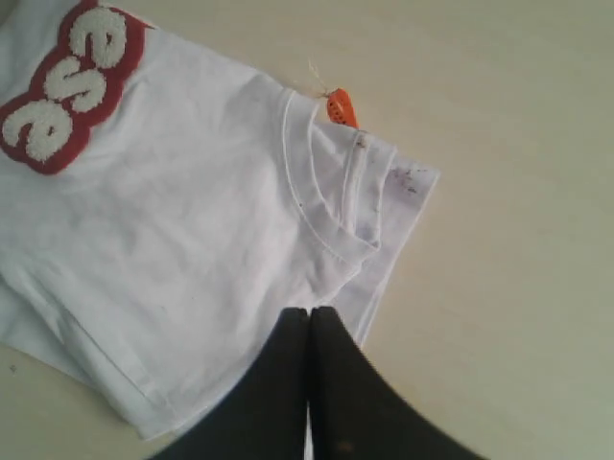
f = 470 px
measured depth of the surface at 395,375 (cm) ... 30.4
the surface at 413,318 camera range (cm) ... 31.5
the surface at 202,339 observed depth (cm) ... 29.4
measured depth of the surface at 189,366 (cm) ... 29.1
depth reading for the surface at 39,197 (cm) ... 31.3
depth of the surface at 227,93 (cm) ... 32.4
